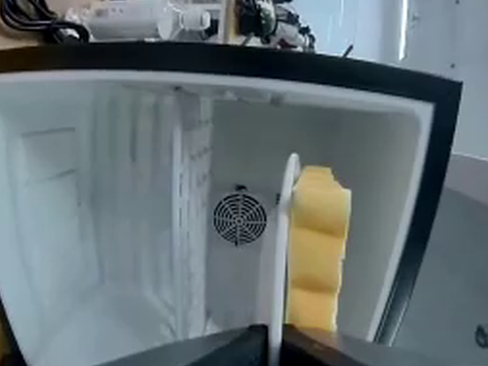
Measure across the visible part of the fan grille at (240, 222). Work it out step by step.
Physical size ≈ 8.3 cm
Endpoints: (240, 191), (240, 245)
Size in pixels = 245 − 191 = 54 px
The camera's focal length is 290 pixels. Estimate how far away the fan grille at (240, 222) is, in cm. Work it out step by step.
Depth = focal length × physical size ÷ size in pixels = 290 × 8.3 ÷ 54 = 44.6 cm
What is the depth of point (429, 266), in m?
3.400
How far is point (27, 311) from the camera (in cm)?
28.9
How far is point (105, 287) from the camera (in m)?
0.458
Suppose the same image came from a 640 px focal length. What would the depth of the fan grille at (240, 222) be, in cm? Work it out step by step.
Depth = focal length × physical size ÷ size in pixels = 640 × 8.3 ÷ 54 = 98.4 cm
